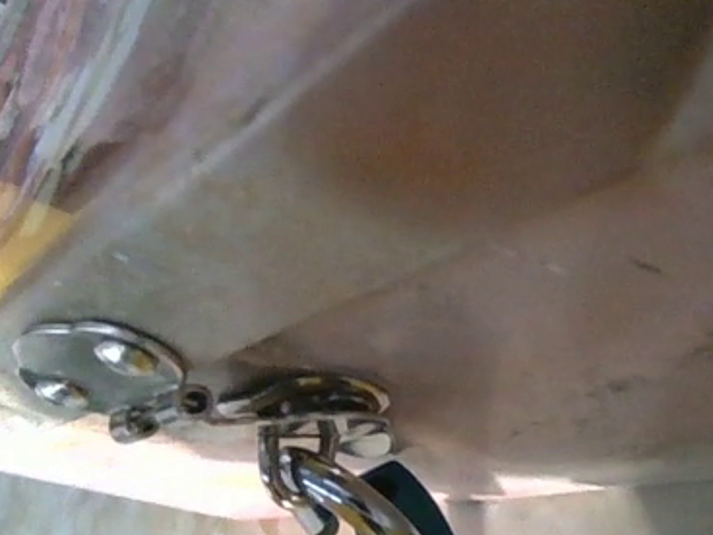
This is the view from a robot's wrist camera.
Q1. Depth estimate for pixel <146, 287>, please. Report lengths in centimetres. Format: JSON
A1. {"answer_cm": 6.8}

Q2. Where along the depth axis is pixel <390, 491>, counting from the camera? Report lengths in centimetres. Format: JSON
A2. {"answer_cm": 9.8}

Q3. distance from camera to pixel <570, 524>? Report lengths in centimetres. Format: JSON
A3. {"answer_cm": 11.2}

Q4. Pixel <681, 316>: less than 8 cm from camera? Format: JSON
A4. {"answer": true}

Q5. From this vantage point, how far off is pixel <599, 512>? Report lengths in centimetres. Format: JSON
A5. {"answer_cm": 10.9}

